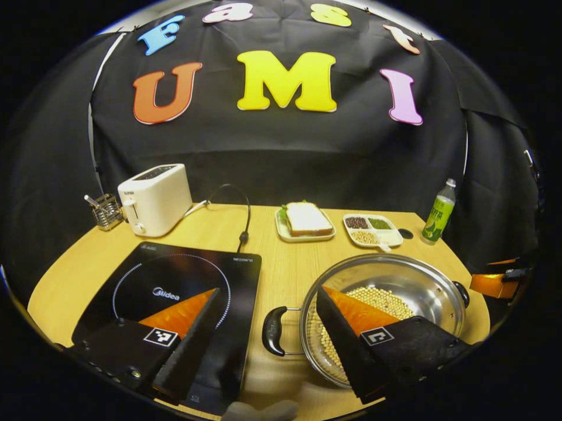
more remote of the surface at (388,238) and the black induction cooktop at (157,281)	the surface at (388,238)
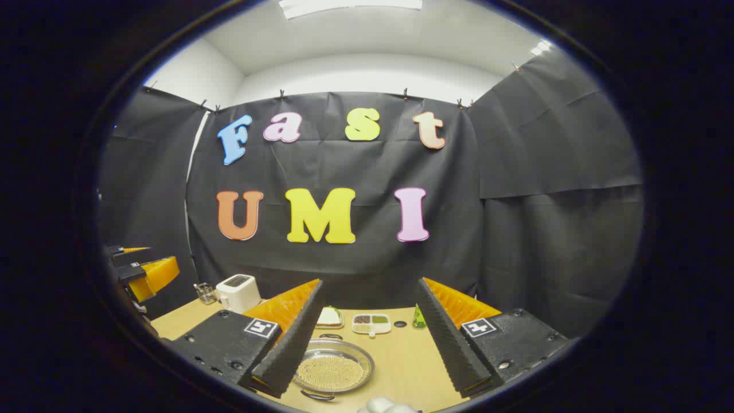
more remote of the white toaster at (238,291) and the surface at (420,107)	the surface at (420,107)
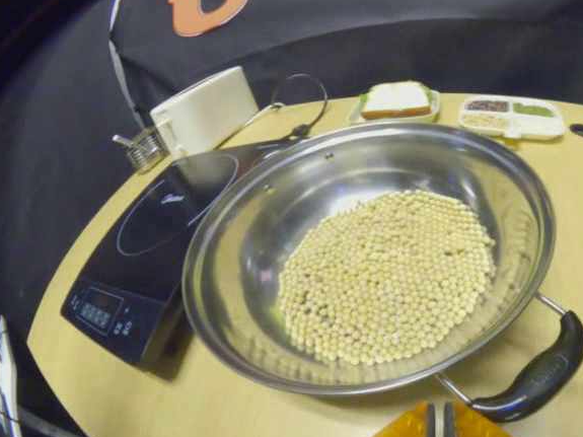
more remote of the plate at (435,110) and the snack tray at (511,116)	the plate
